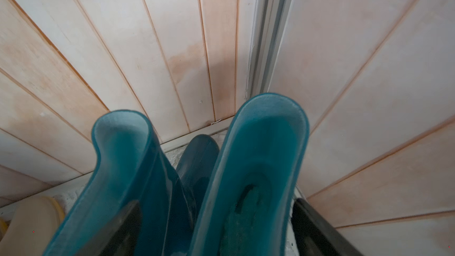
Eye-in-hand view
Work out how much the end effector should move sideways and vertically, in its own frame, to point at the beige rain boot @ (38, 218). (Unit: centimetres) You'd move 31.1 cm left and 20.7 cm down.
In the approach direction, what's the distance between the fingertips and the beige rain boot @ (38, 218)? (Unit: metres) Close to 0.130 m.
